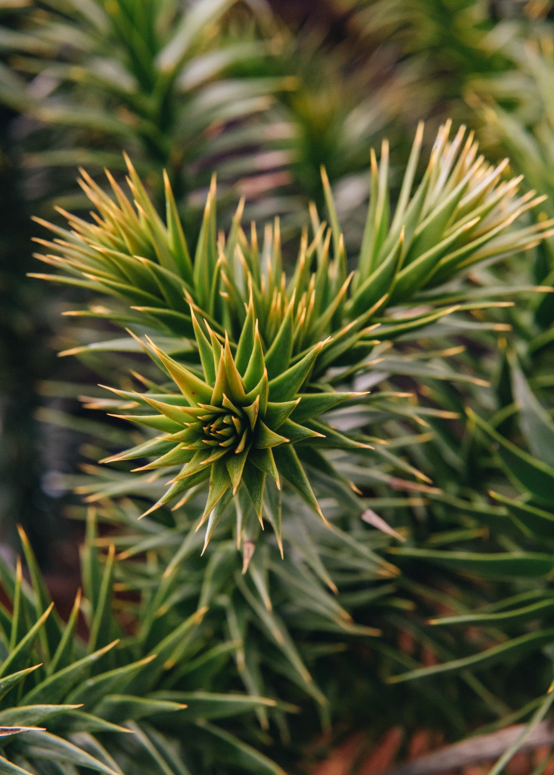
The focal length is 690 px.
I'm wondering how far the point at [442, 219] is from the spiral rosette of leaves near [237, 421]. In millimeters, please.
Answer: 98
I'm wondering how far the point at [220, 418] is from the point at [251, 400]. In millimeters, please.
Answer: 10
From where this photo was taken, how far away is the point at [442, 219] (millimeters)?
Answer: 226
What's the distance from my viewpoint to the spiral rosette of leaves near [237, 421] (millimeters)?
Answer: 195
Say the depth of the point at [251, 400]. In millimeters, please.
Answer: 199
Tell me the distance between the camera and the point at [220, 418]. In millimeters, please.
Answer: 198
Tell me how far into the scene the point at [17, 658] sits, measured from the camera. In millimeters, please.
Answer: 231
